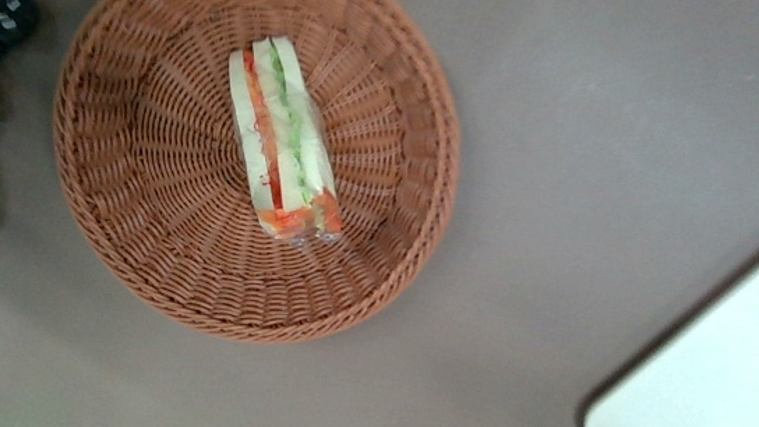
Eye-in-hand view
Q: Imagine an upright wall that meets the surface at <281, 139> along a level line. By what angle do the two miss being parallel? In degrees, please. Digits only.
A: 42
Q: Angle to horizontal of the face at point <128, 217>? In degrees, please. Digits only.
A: 60
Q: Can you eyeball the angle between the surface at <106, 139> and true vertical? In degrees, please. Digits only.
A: 28
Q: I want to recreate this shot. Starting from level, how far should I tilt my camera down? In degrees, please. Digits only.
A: 73
